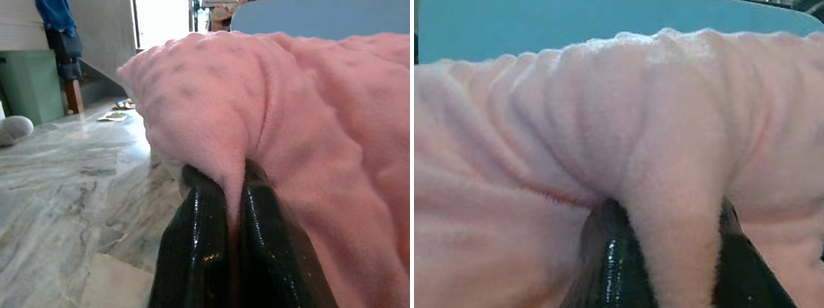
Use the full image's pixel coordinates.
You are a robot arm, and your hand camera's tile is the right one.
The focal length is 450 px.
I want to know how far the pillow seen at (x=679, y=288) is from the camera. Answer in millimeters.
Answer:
Roughly 61 millimeters from the viewpoint.
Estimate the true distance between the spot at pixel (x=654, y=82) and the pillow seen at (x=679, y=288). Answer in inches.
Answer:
The distance is about 1.6 inches.
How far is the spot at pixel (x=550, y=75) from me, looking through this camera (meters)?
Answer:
0.106 meters from the camera.
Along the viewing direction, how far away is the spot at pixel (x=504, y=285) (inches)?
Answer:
That's 3.8 inches.
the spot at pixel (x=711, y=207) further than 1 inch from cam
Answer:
yes
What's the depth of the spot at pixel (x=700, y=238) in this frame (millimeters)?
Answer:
64 millimeters from the camera.
